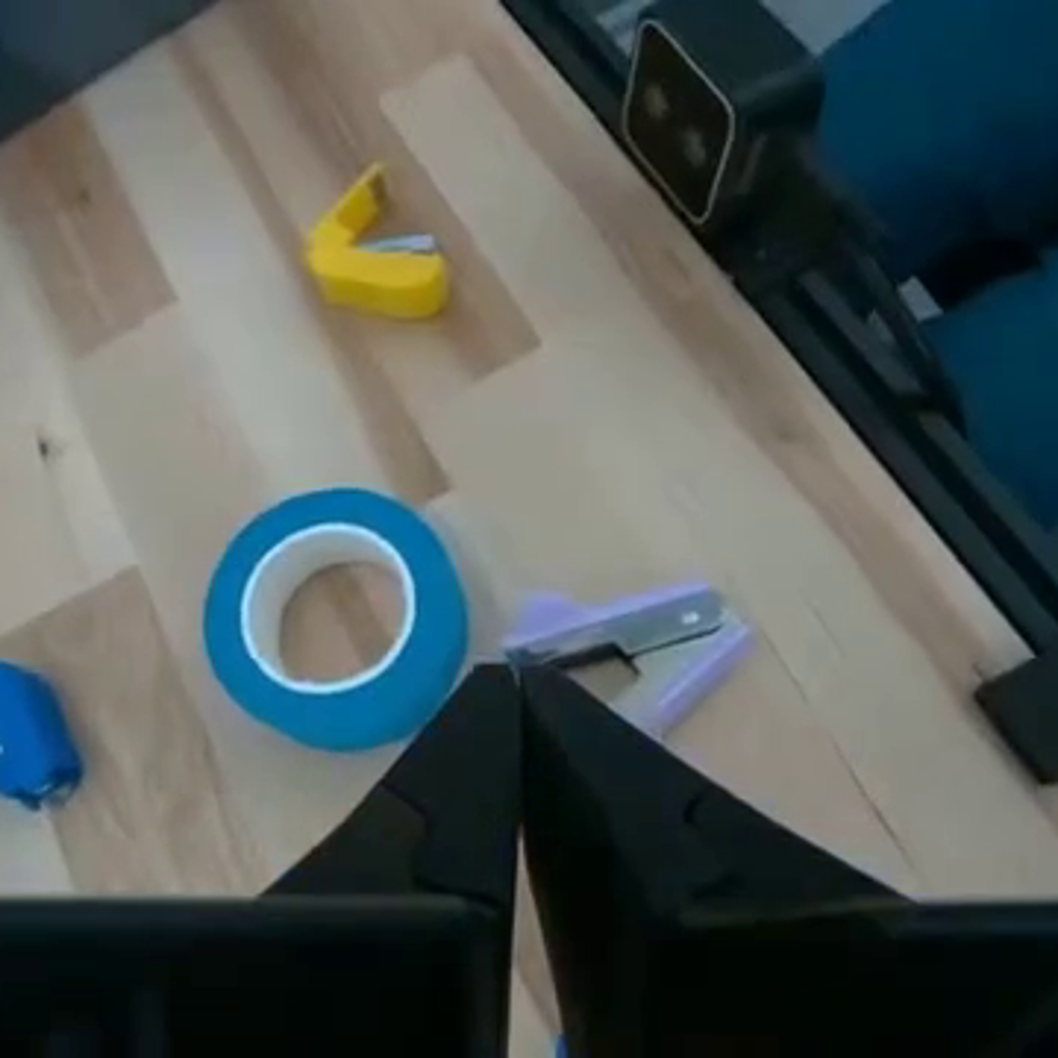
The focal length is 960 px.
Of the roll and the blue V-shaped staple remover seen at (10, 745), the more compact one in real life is the blue V-shaped staple remover.
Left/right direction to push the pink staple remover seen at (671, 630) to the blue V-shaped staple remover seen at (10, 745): left.
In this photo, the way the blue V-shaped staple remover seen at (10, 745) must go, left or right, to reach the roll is right.
